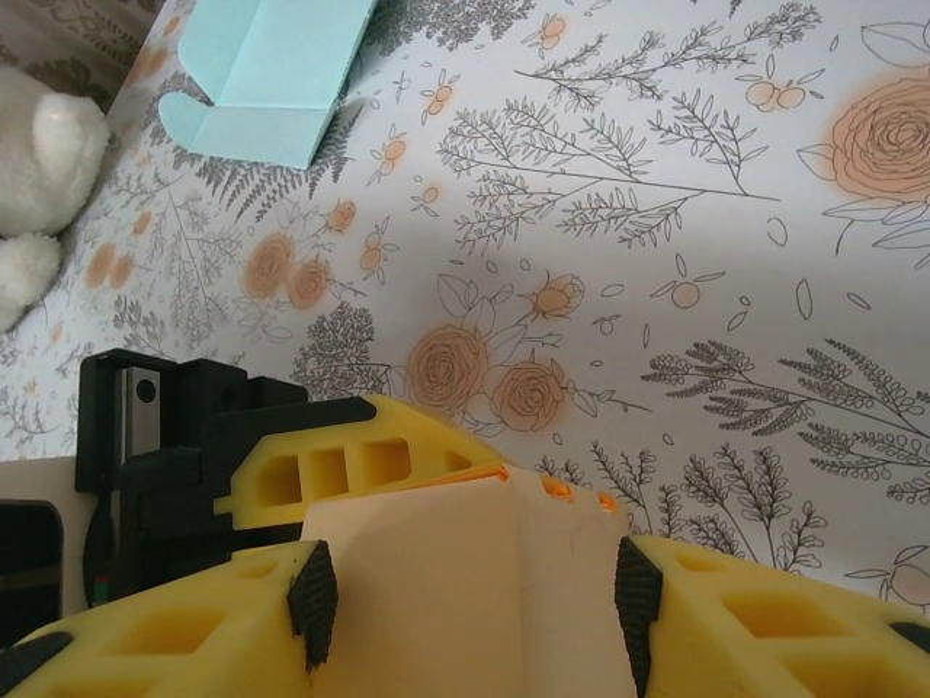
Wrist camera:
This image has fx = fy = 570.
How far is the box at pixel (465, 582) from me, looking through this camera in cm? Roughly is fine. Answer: Roughly 9 centimetres from the viewpoint.
